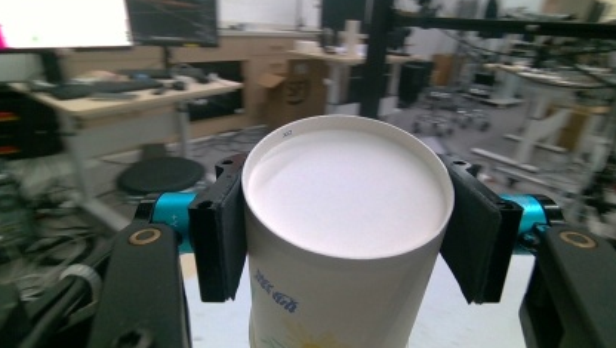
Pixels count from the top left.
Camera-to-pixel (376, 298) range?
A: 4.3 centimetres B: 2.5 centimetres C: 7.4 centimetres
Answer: C
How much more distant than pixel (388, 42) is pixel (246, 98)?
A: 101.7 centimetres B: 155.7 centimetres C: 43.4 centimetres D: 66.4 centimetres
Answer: B
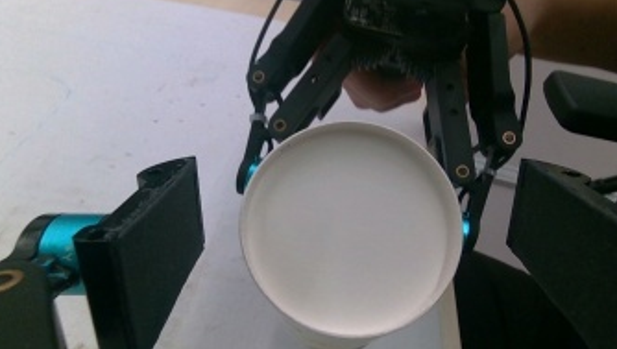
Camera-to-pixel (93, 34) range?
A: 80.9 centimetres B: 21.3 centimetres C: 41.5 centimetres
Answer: C
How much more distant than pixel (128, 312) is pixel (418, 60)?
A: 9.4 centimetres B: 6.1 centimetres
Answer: A
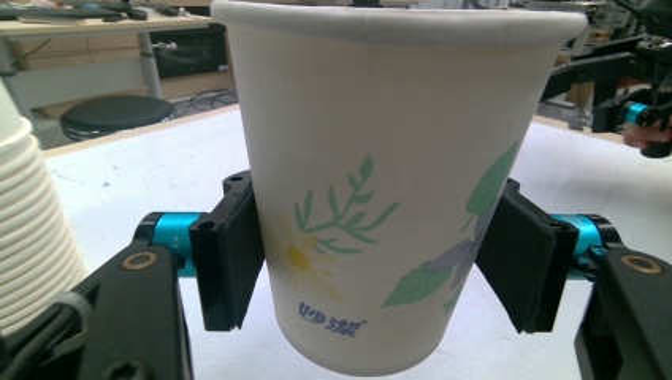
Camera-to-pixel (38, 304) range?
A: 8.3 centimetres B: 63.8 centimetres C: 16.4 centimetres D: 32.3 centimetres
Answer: C
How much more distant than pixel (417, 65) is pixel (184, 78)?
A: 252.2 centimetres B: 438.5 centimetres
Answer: A
